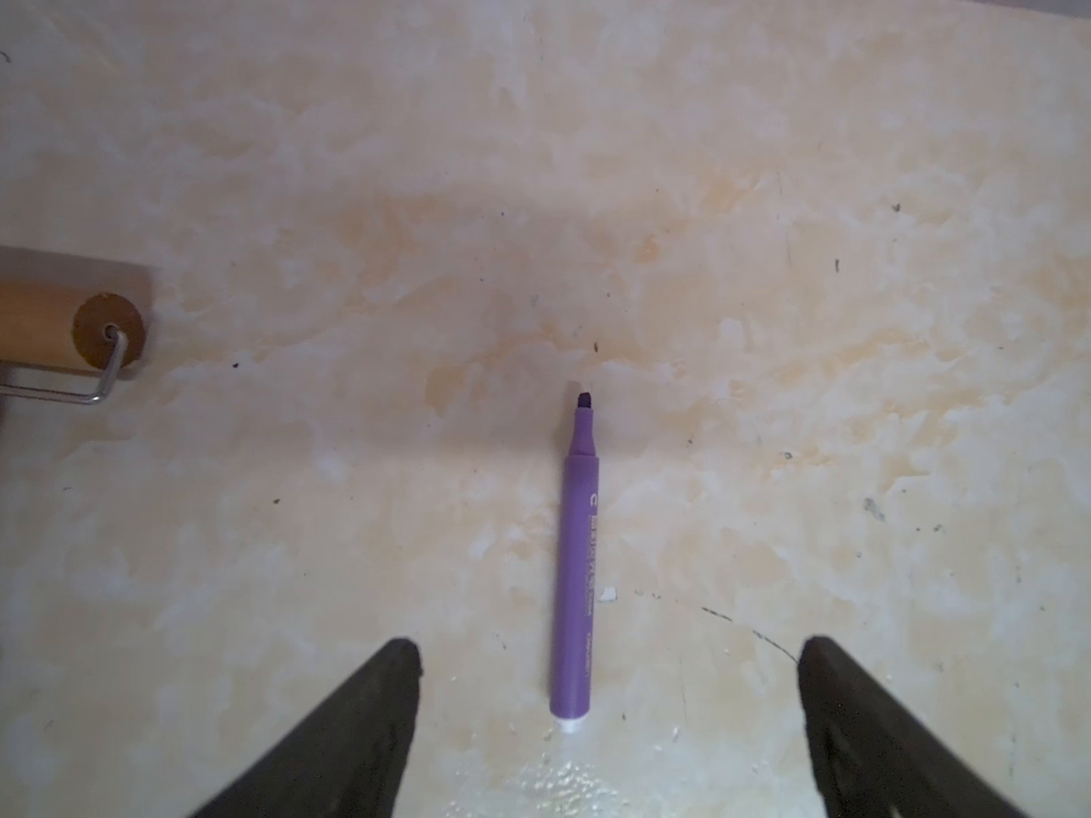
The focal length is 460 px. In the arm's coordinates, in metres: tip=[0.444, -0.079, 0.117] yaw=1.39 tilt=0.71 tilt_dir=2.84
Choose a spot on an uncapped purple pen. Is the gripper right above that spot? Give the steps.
Uncapped purple pen: pixel (573, 566)
Where the gripper would land: (585, 597)
Gap right in the image ≈ -0.005 m
Gap up in the image ≈ 0.011 m
Image right, in the arm's axes = (cos(yaw), sin(yaw)) = (cos(1.39), sin(1.39)) = (0.180, 0.984)
Image up, in the arm's axes = (-sin(yaw), cos(yaw)) = (-0.984, 0.180)
Move = gap right * image right + gap up * image up = -0.005 * (0.180, 0.984) + 0.011 * (-0.984, 0.180) = (-0.012, -0.003) m
Goal = tip + move = (0.444, -0.079) + (-0.012, -0.003) = (0.432, -0.082) m
Length of the move = sqrt((-0.012)^2 + (-0.003)^2) = 0.012 m
Lined up (within 0.02 m)? 0.012 < 0.02, so yes
